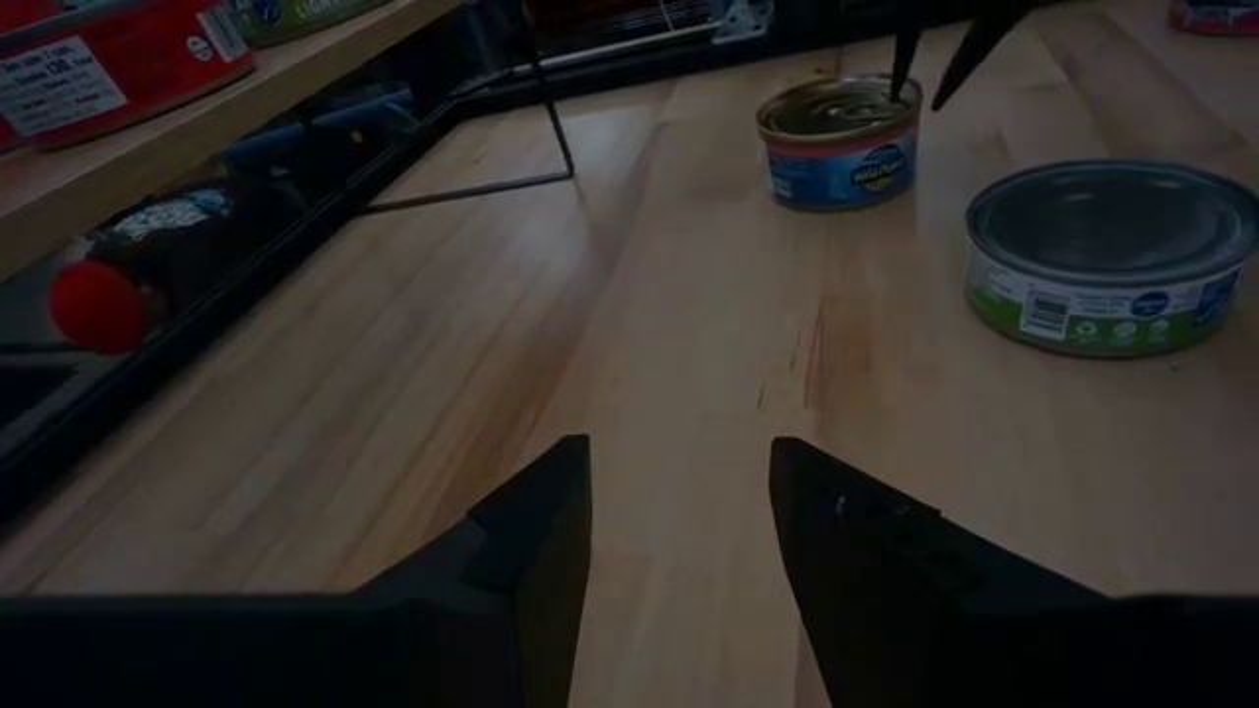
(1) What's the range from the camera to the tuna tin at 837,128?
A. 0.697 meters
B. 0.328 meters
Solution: B
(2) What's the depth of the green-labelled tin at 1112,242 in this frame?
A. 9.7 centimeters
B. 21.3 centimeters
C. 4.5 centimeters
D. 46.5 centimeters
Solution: B
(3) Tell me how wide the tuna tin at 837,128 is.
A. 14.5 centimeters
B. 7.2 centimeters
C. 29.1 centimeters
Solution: B
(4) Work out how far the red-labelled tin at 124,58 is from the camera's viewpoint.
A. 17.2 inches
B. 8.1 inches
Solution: B
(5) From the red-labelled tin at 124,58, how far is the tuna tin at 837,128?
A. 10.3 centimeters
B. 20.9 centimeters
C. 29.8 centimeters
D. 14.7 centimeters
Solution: C
